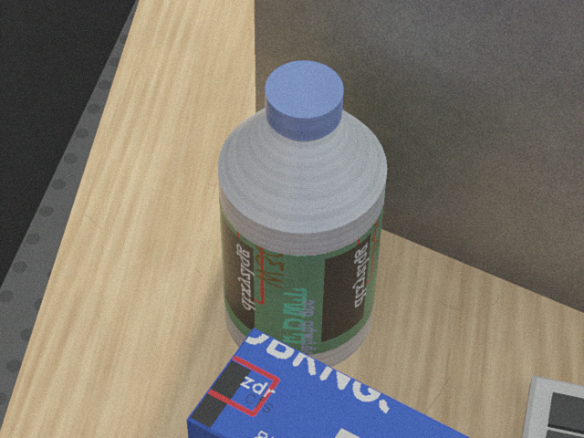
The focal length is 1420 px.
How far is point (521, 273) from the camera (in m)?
0.662
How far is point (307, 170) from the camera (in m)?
0.550
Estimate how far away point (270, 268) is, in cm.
58.0
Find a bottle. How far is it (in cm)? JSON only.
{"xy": [302, 217], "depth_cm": 55.5}
